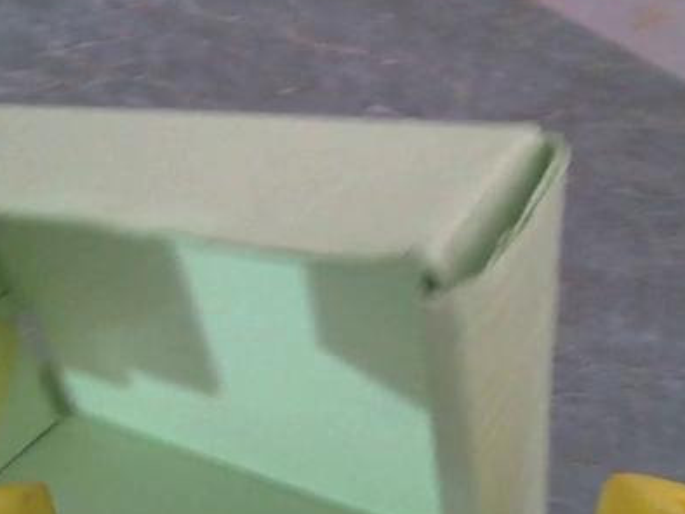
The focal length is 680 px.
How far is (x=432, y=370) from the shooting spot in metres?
0.073

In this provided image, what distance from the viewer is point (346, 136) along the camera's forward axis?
100 mm

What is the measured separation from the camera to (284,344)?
0.481ft

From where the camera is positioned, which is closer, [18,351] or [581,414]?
[18,351]

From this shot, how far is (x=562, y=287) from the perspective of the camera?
15.20 inches

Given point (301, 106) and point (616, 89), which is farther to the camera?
point (616, 89)

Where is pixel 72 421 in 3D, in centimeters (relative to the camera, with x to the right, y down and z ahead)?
(-8.0, 4.9, 19.9)

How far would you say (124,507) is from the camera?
172mm

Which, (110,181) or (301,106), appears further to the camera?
(301,106)

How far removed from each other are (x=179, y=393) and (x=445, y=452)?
107 mm

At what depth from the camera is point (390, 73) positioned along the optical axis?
1.344ft

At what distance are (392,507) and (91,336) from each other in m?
0.088

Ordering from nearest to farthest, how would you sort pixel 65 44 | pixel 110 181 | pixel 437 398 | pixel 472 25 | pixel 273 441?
pixel 437 398
pixel 110 181
pixel 273 441
pixel 65 44
pixel 472 25

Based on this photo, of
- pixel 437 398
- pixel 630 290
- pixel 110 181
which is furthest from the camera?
pixel 630 290

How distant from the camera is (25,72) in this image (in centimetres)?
33.8

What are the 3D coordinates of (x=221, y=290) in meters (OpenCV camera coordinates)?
(-0.026, 0.007, 0.146)

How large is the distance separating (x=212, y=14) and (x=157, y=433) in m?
0.274

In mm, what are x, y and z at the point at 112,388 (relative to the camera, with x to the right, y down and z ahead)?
(-64, 36, 186)

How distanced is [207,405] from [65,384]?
54 mm

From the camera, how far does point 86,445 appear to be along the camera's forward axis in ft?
0.625

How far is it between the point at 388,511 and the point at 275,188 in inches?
3.96

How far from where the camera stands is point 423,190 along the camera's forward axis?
8.3 centimetres
